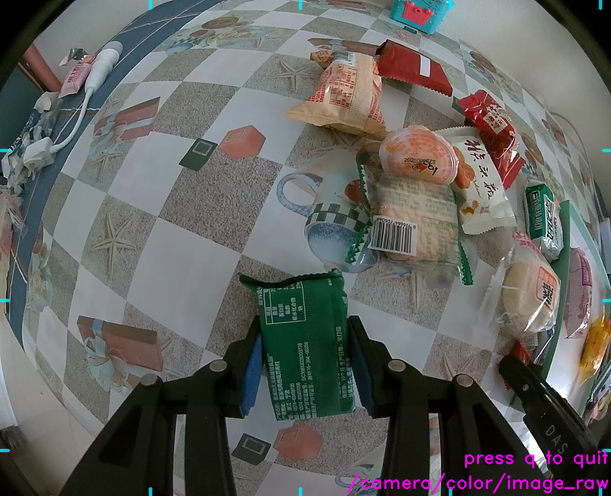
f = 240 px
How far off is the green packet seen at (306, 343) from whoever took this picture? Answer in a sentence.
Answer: Looking through the camera, the green packet seen at (306, 343) is about 102 millimetres away.
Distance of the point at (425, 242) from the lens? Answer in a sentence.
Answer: In camera coordinates, the point at (425, 242) has a depth of 117 millimetres.
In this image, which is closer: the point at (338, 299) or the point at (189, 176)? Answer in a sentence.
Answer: When the point at (338, 299) and the point at (189, 176) are compared by distance to the camera, the closer is the point at (338, 299).
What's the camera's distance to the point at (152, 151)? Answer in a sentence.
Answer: The image puts the point at (152, 151) at a depth of 139 millimetres.
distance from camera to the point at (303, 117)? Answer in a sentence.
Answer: The range from the camera to the point at (303, 117) is 122 millimetres.
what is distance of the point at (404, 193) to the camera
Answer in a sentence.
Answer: The estimated depth of the point at (404, 193) from the camera is 120 millimetres.
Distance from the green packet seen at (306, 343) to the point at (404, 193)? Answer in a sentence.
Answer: The 3D distance between the point at (404, 193) and the green packet seen at (306, 343) comes to 95 millimetres.
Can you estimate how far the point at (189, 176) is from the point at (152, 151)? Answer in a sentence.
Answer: From the point at (152, 151) to the point at (189, 176) it is 49 millimetres.
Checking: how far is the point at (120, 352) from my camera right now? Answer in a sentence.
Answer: From where the picture was taken, the point at (120, 352) is about 120 millimetres away.
